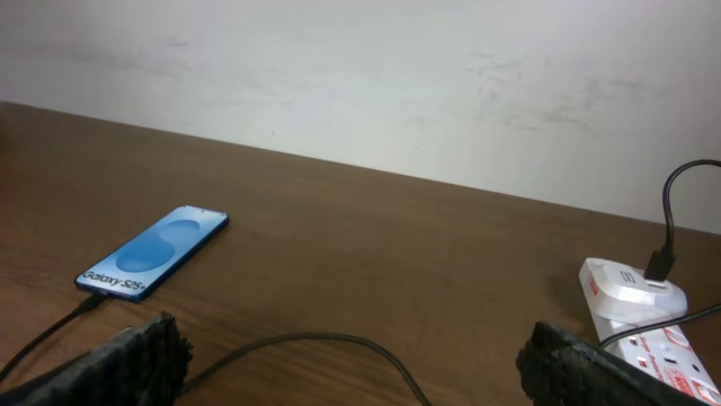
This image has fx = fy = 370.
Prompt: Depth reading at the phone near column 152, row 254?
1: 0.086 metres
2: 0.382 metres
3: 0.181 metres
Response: 2

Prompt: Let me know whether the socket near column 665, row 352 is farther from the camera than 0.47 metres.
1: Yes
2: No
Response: 2

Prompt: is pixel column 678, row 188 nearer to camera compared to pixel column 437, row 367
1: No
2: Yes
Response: 1

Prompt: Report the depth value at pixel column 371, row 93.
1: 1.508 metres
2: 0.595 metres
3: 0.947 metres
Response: 2

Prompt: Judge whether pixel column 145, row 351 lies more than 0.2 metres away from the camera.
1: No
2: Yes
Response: 1

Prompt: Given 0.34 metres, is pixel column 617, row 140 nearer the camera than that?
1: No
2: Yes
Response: 1

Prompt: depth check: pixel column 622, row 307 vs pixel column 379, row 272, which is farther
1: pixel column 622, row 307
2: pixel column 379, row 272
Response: 2

